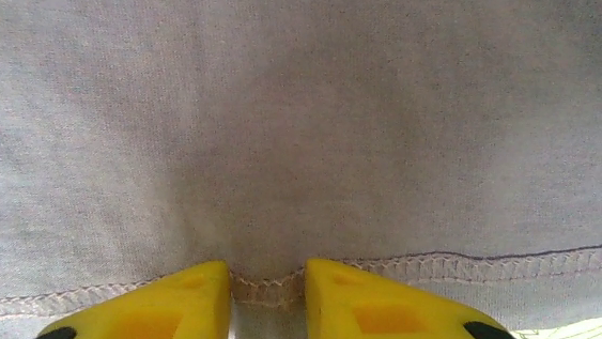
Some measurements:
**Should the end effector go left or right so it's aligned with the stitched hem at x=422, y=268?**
right

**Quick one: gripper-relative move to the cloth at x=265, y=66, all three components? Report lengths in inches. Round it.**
left by 0, up by 2, forward by 0

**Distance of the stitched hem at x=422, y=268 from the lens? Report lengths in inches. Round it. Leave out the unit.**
4

